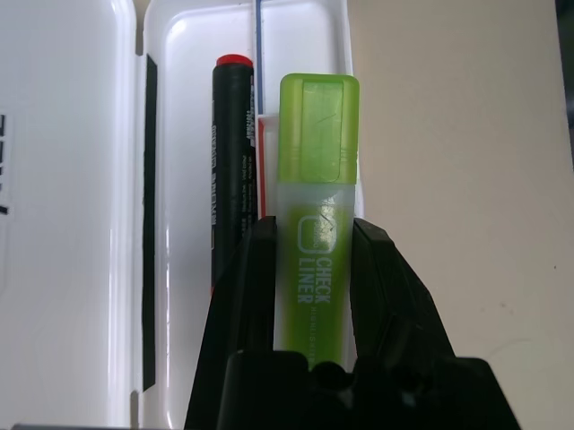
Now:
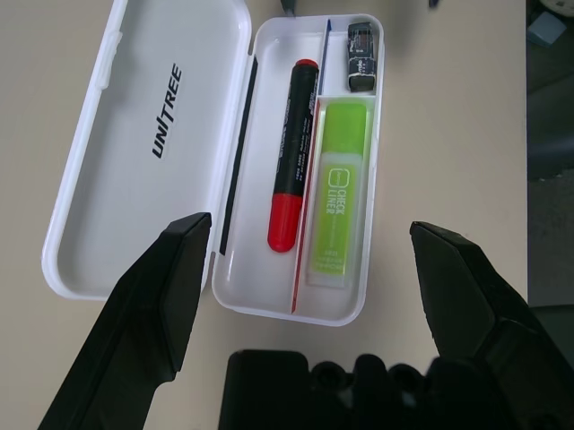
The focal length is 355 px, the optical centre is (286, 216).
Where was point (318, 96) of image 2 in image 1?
[259, 115]
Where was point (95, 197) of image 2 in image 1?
out of view
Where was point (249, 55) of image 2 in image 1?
[139, 55]
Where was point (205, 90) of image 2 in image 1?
[68, 132]
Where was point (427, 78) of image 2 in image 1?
[417, 64]
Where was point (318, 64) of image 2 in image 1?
[252, 60]
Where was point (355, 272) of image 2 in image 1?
hidden
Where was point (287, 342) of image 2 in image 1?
out of view
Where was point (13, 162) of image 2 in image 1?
out of view
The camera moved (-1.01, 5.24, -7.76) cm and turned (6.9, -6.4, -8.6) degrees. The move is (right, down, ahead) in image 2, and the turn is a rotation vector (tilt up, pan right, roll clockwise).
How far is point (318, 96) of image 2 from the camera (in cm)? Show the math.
Same point in image 1: (259, 115)
Lens distortion: small
With the camera's turn undone = (259, 115) rotated by (-6.9, 6.4, 8.6) degrees = (311, 160)
Shift in y = 160 - 96 = 64 px
Pixels from centre = 160 - 216 = -56 px
Depth = (focal length · move down - pixels from centre · move ahead) / shift = (355 · 5.24 - (-56) · (-7.76)) / 64 = (1860.2 - 434.56) / 64 = 1425.64 / 64 = 22.3 cm
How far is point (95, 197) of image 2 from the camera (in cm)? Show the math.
Same point in image 1: out of view, so can't triangulate
Depth ≈ 15.4 cm
